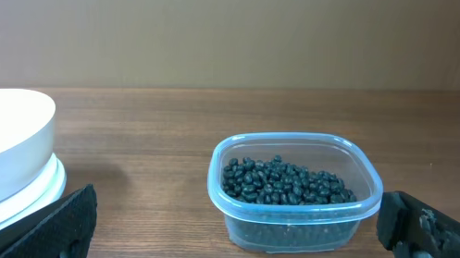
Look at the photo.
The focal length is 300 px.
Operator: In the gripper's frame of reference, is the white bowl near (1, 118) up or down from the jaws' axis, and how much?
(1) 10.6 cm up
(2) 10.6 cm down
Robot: (2) 10.6 cm down
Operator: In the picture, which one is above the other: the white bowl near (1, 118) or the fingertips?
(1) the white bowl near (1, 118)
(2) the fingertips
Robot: (1) the white bowl near (1, 118)
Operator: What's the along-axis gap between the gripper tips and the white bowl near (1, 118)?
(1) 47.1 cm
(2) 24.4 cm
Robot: (2) 24.4 cm
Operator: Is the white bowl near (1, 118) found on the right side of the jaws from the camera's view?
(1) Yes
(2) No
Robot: (2) No
